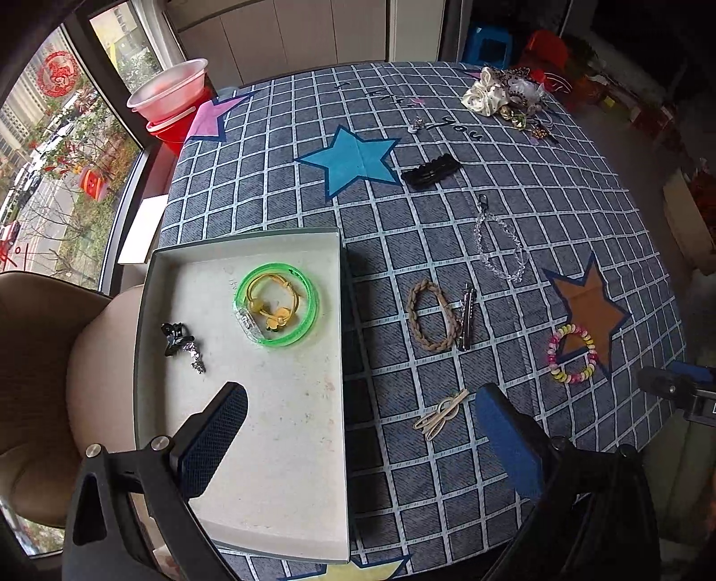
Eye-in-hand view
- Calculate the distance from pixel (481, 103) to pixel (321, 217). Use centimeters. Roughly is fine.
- 33 cm
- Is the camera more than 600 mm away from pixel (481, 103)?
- No
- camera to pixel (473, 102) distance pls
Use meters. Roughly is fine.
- 0.33 m
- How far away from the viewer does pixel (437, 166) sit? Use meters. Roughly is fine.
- 0.29 m
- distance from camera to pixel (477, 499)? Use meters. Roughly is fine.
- 0.19 m
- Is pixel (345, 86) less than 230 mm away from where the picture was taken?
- No
